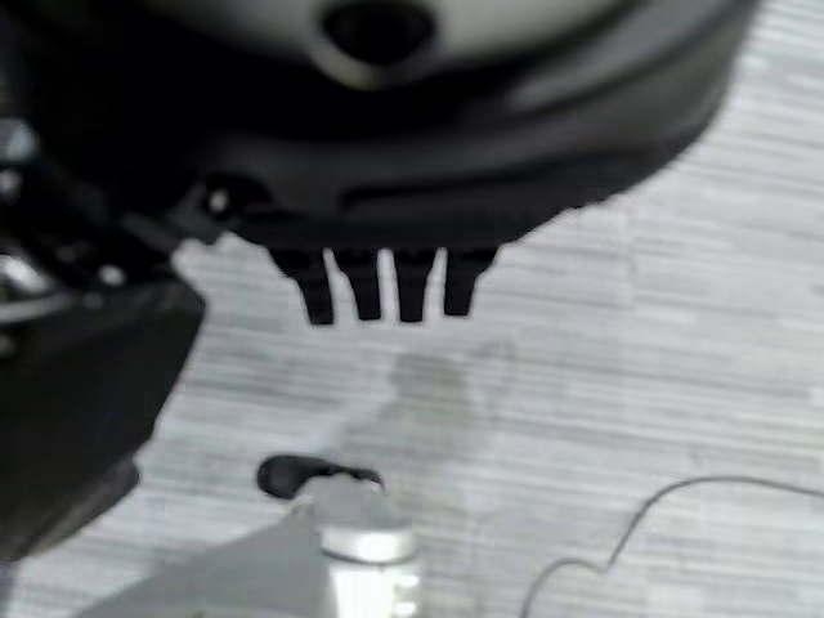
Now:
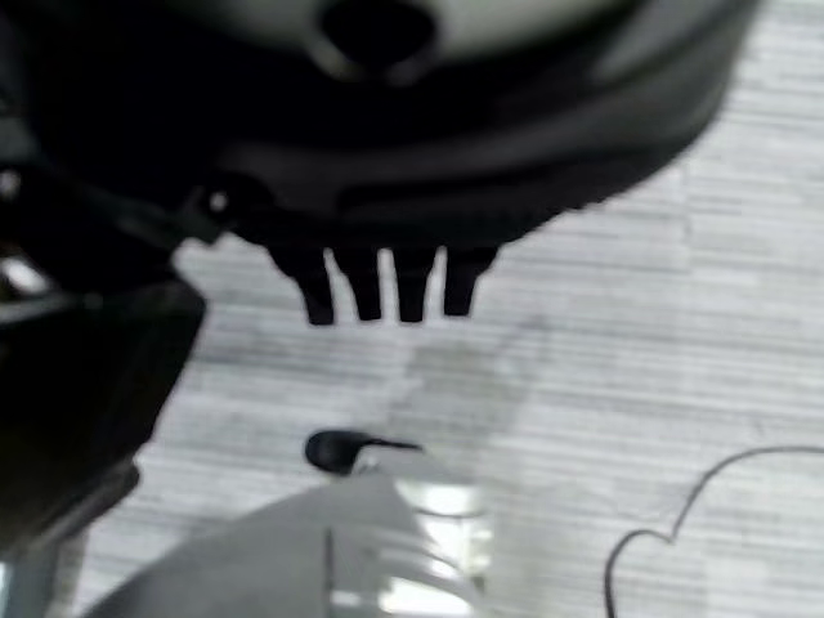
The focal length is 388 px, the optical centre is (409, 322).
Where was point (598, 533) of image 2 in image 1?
[540, 560]
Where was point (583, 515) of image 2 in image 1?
[531, 542]
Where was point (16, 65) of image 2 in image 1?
on the gripper
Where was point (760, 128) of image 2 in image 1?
[699, 177]
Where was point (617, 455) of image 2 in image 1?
[564, 482]
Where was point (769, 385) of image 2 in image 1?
[703, 417]
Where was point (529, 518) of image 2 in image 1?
[480, 545]
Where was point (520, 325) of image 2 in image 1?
[477, 353]
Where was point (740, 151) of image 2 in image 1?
[681, 198]
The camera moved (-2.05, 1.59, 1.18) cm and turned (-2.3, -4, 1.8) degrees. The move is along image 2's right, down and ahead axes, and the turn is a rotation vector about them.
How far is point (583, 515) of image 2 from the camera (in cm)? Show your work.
Match in image 1: (531, 542)
Lens distortion: small
Corrected for the turn = (531, 542) rotated by (2.3, 4, -1.8) degrees = (565, 523)
Parallax in x = 565 - 583 = -18 px
Pixels from centre = 565 - 409 = 156 px
Depth = (focal length × move right - pixels from centre × move ahead) / parallax = (388 × (-2.05) - 156 × 1.18) / (-18) = (-795.4 - 184.08) / (-18) = -979.48 / (-18) = 54.4 cm
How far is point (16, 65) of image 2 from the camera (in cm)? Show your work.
Match in image 1: it moves with the camera, so can't triangulate
Estimated depth ≈ 4.1 cm
